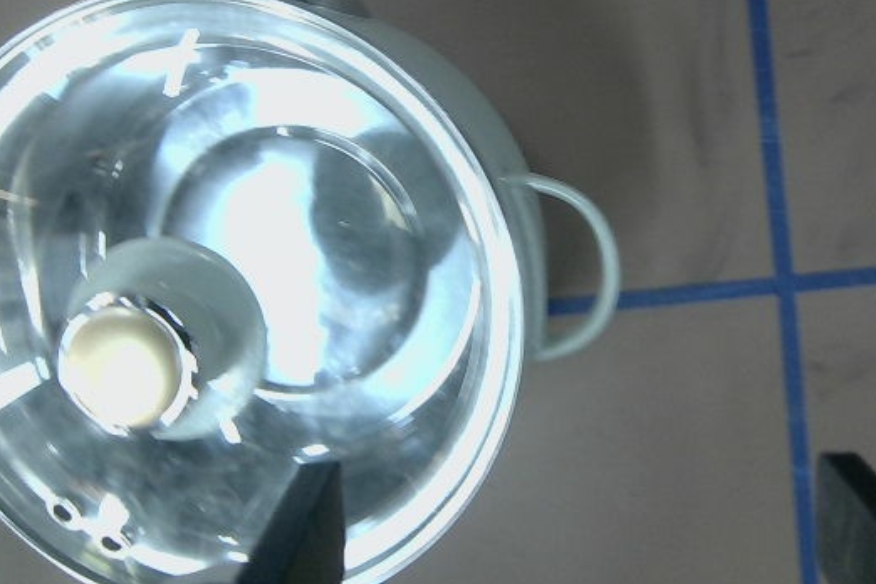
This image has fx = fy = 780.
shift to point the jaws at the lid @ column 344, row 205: left 9.6cm; up 3.0cm
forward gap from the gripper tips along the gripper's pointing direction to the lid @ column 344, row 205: 22.2cm
